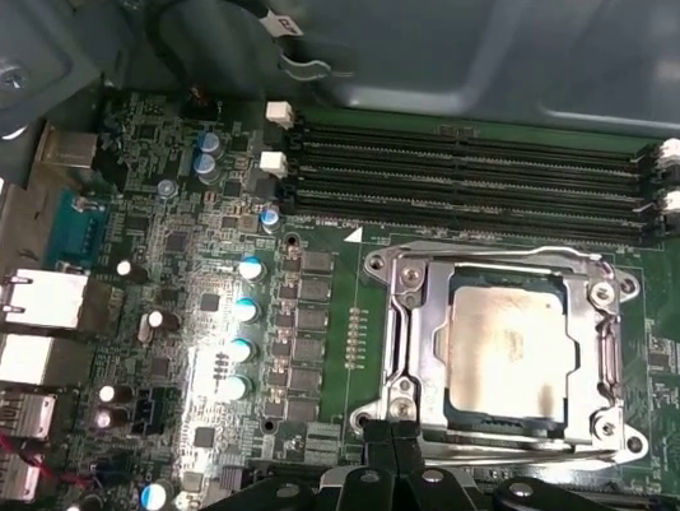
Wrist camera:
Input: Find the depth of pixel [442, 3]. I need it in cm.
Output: 14.9
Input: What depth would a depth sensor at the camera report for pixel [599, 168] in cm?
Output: 19.4
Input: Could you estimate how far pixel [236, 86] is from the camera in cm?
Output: 19.7
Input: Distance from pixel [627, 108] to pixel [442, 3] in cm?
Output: 8.9
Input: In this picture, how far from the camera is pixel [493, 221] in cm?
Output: 18.9
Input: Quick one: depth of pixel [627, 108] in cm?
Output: 18.6
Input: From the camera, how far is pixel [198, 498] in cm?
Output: 16.8
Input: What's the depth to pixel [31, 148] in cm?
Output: 16.6
